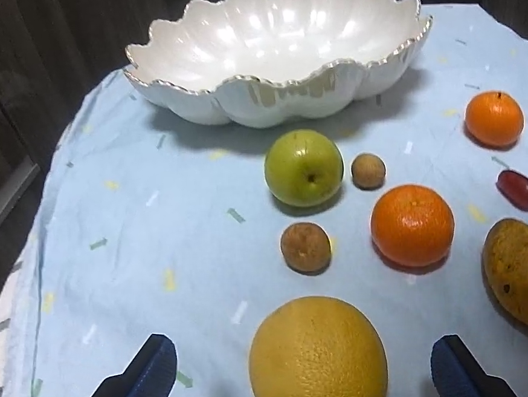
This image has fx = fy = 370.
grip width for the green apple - 1.8 inches.
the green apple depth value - 8.2 inches.
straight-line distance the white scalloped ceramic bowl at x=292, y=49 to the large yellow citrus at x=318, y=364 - 14.2 inches.
